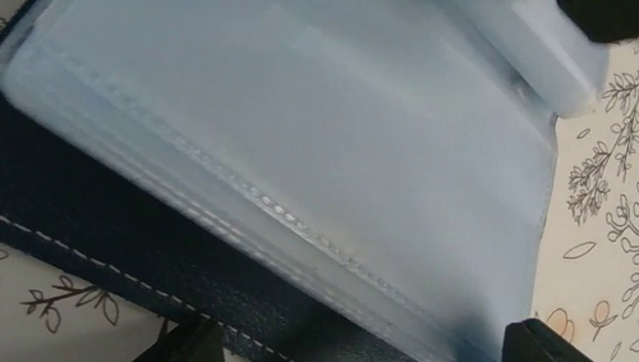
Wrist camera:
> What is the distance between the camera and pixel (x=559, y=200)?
About 14.4 centimeters.
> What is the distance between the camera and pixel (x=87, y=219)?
About 8.5 centimeters.
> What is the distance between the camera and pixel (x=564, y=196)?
About 14.4 centimeters.
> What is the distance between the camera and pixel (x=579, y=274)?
About 15.2 centimeters.
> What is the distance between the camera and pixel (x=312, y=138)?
About 8.4 centimeters.
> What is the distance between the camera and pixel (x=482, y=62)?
About 11.0 centimeters.
